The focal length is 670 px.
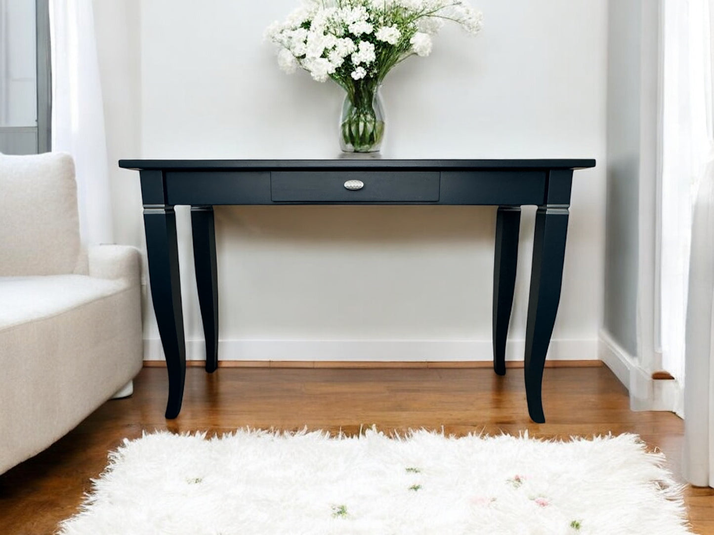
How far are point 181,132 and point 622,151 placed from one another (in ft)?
5.12

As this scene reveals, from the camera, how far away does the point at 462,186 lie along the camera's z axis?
1852 mm

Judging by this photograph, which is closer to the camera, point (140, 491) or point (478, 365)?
point (140, 491)

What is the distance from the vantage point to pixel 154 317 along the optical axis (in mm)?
2527

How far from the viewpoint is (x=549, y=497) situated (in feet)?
4.37

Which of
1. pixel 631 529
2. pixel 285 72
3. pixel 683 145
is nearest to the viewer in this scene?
pixel 631 529

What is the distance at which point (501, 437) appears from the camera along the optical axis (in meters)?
1.68

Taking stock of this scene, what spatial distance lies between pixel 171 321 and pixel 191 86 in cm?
98

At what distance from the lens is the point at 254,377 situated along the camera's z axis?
2.34 meters

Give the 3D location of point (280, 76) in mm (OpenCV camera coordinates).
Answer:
(-277, -694, 2432)

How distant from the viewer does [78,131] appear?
88.2 inches

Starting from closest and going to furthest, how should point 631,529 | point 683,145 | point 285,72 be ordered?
point 631,529 < point 683,145 < point 285,72

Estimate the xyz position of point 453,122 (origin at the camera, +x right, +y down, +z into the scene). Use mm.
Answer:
(353, -528, 2438)

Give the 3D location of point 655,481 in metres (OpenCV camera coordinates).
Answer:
(0.65, 0.46, 1.45)

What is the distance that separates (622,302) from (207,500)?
1572mm

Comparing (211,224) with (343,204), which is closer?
(343,204)

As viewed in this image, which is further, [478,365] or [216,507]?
[478,365]

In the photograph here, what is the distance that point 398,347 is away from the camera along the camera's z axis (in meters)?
2.50

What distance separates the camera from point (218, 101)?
8.03ft

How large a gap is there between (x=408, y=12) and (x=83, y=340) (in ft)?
4.60

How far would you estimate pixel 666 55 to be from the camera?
6.11 feet

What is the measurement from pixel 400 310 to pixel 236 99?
984 millimetres

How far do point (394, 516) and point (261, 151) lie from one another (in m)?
1.55
